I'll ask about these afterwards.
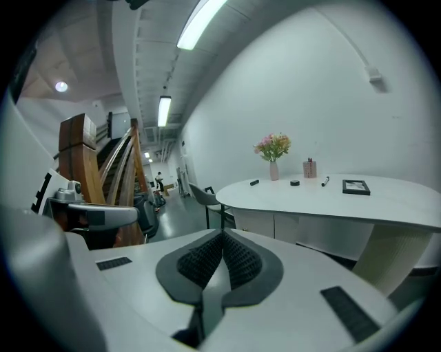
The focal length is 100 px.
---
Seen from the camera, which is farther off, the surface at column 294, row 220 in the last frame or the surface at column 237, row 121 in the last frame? The surface at column 237, row 121 in the last frame.
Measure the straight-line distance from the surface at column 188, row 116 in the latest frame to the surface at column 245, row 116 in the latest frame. 2071 millimetres.
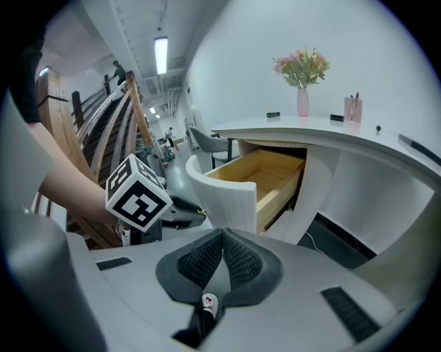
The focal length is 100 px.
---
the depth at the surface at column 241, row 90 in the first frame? 987 millimetres.
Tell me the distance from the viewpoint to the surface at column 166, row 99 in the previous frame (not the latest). 1592 millimetres.
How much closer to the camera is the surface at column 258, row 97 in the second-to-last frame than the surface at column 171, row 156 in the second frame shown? 2739 millimetres.
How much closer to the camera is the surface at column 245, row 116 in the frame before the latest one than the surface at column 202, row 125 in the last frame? 1551 millimetres.
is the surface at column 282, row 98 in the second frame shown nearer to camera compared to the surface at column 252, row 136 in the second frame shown No.
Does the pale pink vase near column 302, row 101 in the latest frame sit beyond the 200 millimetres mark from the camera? Yes.
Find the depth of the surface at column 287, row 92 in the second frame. 539 millimetres.
